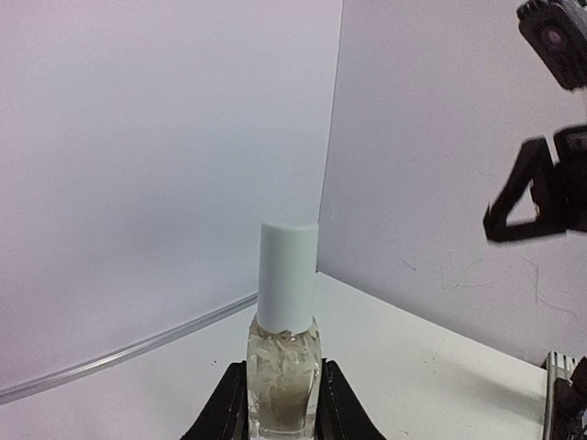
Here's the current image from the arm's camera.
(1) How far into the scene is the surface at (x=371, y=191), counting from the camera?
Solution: roughly 0.805 m
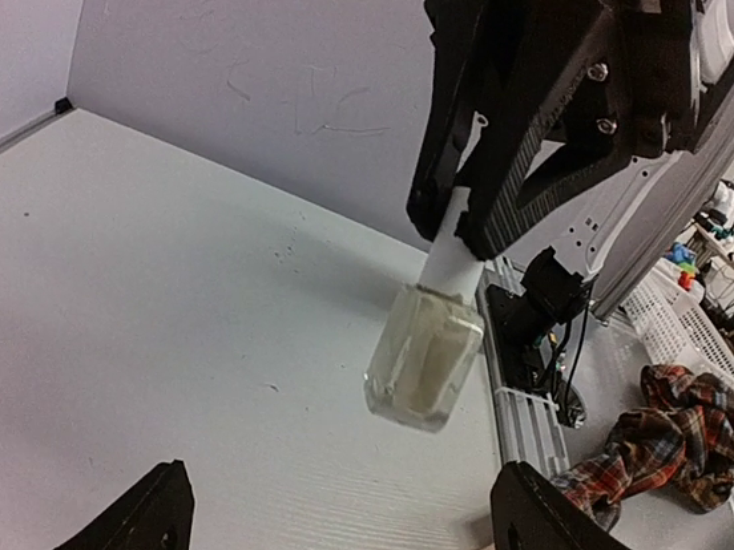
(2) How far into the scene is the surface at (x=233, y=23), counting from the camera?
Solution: roughly 0.555 m
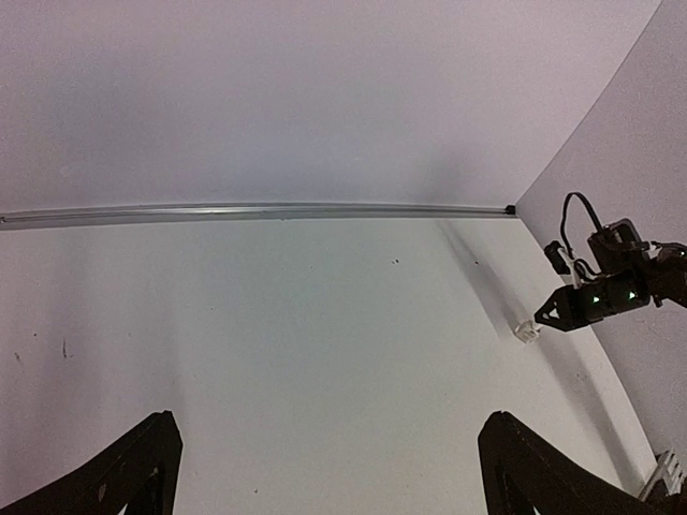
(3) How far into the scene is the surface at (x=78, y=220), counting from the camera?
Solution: roughly 0.441 m
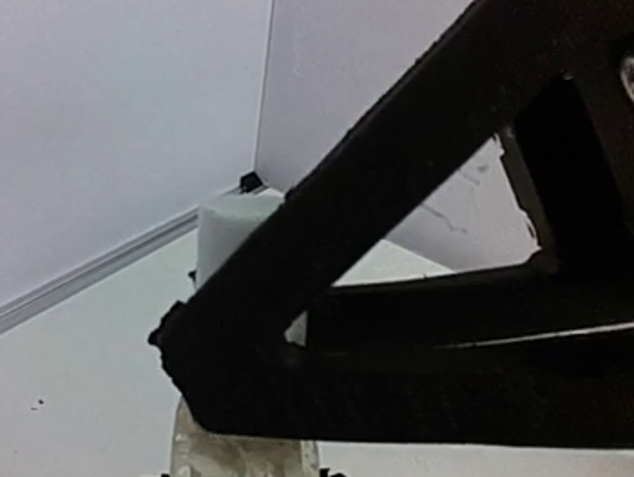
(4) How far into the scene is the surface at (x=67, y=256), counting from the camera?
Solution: roughly 0.646 m
